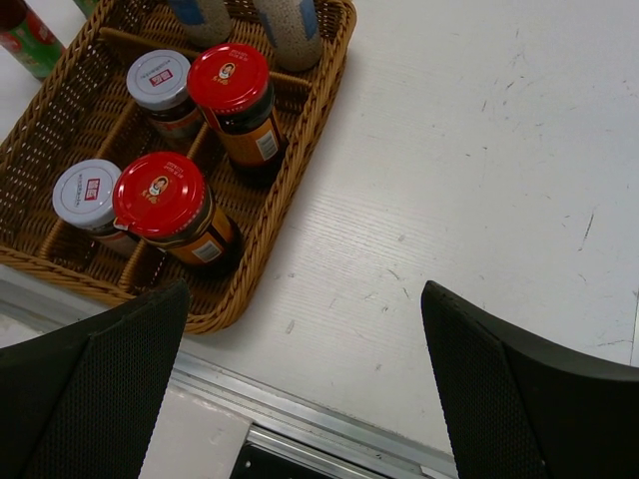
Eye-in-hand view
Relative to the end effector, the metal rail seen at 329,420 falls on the right.
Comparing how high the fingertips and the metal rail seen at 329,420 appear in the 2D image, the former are higher.
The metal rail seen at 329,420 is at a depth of 35.7 centimeters.
